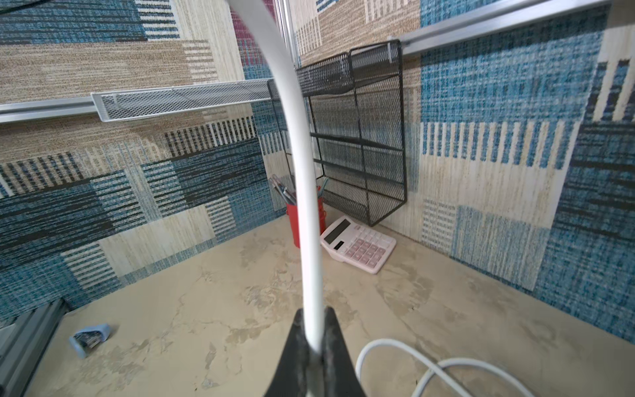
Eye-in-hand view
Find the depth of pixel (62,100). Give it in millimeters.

It's about 453 millimeters away.

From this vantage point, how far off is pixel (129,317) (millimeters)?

Close to 453 millimeters.

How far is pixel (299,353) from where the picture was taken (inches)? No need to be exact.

3 inches or so.

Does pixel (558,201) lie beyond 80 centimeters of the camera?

no

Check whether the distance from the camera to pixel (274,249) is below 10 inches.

no

